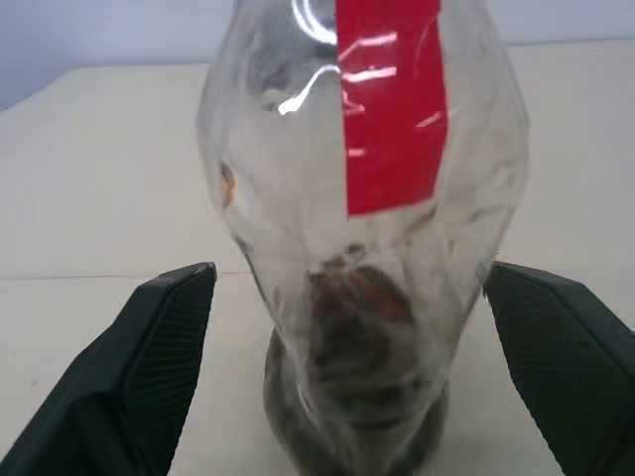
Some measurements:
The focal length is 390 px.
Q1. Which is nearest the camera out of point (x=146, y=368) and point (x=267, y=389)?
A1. point (x=146, y=368)

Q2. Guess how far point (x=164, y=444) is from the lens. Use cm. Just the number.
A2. 6.9

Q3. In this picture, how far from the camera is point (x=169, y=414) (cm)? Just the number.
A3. 7.1

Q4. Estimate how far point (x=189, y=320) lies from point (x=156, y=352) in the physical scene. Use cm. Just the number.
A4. 1.6

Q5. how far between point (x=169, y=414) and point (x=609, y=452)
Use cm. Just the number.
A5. 7.4

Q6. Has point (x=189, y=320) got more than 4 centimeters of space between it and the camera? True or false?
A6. True

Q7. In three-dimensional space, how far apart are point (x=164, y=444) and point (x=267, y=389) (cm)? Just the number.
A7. 3.7

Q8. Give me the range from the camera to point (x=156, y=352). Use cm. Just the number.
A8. 6.6

